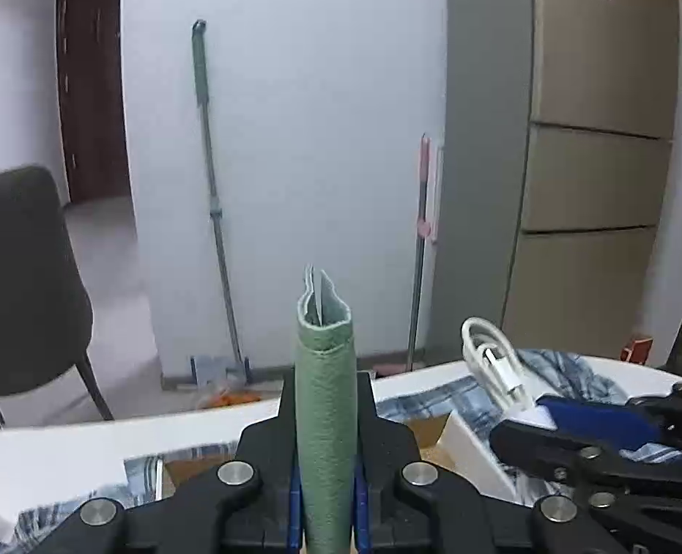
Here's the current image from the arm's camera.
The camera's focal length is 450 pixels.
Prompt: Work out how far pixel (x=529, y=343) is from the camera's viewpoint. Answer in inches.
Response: Estimated at 44.3 in.

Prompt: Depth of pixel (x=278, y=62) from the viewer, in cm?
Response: Estimated at 114.7 cm.

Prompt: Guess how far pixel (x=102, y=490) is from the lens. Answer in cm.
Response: Roughly 29.9 cm.

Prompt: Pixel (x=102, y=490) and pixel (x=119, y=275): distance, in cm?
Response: Just about 241.1 cm.

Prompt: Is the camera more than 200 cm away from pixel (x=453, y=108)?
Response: No.

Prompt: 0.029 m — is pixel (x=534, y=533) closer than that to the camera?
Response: No.

